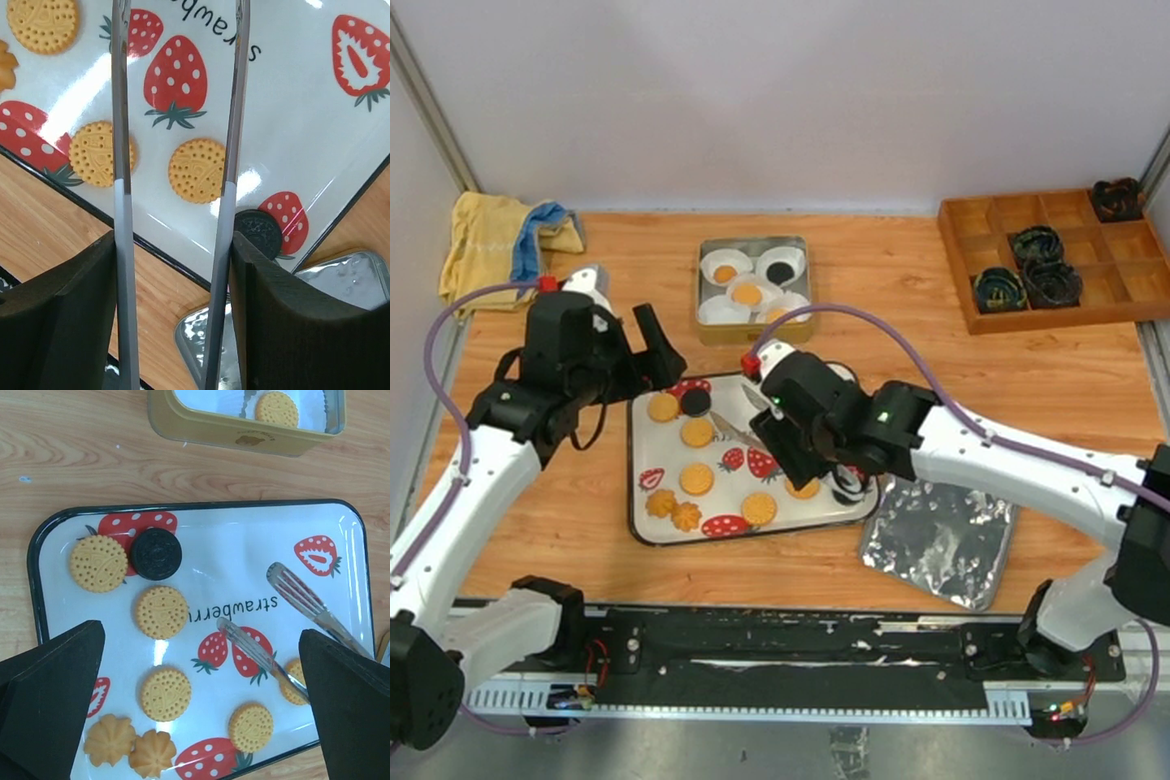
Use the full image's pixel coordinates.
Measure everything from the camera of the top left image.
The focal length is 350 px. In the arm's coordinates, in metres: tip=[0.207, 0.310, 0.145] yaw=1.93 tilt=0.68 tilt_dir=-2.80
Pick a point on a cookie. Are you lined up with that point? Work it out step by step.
Cookie: at (197, 171)
Going straight down, the gripper lands at: (178, 190)
Gap right in the picture ≈ 0.014 m
Gap up in the picture ≈ 0.015 m
Picture right, in the arm's axes = (cos(yaw), sin(yaw)) = (cos(1.93), sin(1.93)) = (-0.352, 0.936)
Picture up, in the arm's axes = (-sin(yaw), cos(yaw)) = (-0.936, -0.352)
Move = gap right * picture right + gap up * picture up = 0.014 * (-0.352, 0.936) + 0.015 * (-0.936, -0.352) = (-0.019, 0.008) m
New position = tip + move = (0.207, 0.310) + (-0.019, 0.008) = (0.188, 0.318) m
Length of the move = sqrt((-0.019)^2 + 0.008^2) = 0.021 m
Lined up (within 0.02 m)? 0.021 >= 0.02, so no
